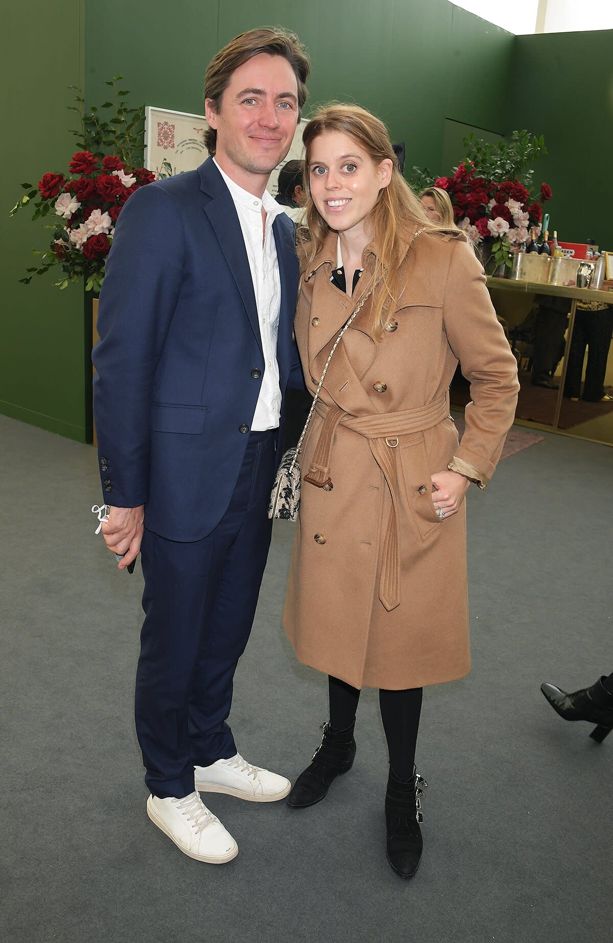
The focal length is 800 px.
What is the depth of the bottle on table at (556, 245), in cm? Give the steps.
Edge pixels: (553, 230), (561, 258)
Actual size ~ 22.8 cm
Size in pixels = sqrt((561 - 553)**2 + (258 - 230)**2) = 29 px
Distance from the camera = focal length * actual size / size in pixels = 800 * 22.8 / 29 = 629.0 cm
